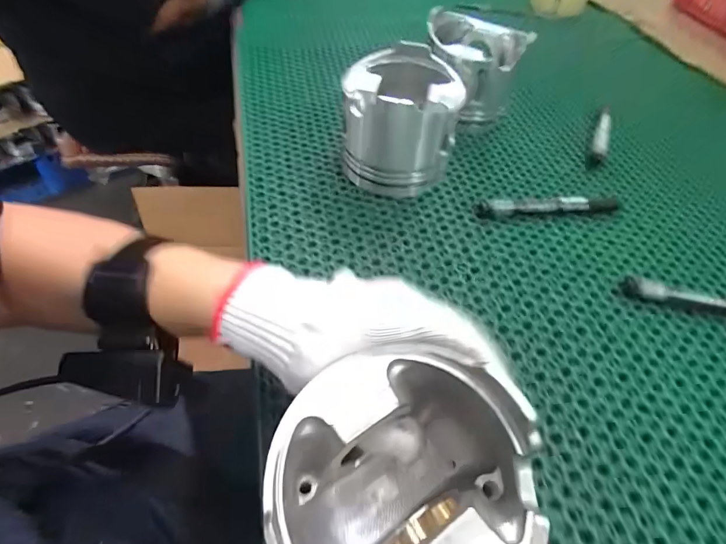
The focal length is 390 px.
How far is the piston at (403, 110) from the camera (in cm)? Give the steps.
Edge pixels: (400, 41), (400, 199)
Physical size: about 15.6 cm
Size in pixels = 199 - 41 = 158 px
Depth = focal length * physical size / size in pixels = 390 * 15.6 / 158 = 38.5 cm
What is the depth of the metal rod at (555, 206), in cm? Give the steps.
Edge pixels: (475, 209), (618, 203)
Physical size: about 14.1 cm
Size in pixels = sqrt((618 - 475)^2 + (209 - 203)^2) = 143 px
Depth = focal length * physical size / size in pixels = 390 * 14.1 / 143 = 38.5 cm
